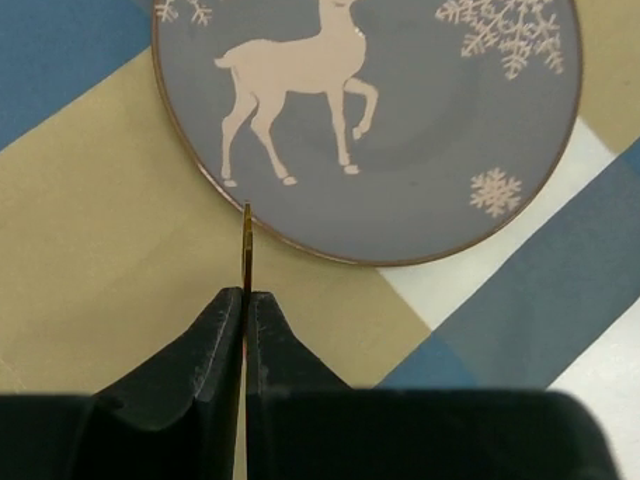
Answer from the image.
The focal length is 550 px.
- Tell me if the spot at (345, 392) is beyond 1.4 cm from the camera.
Options: Yes | No
- Yes
- What is the distance between the camera and the plate at (372, 77)?
Options: 58.5 cm | 27.7 cm
- 27.7 cm
- The spot at (289, 228): less than 60 cm from camera?
Options: No | Yes
- Yes
- how far away is the spot at (345, 392) from the plate at (372, 77)
Options: 4.9 cm | 8.6 cm | 14.9 cm | 25.9 cm
- 25.9 cm
- From where this photo was taken, how far away is the spot at (406, 322)?
Options: 16.4 cm | 27.4 cm
- 27.4 cm
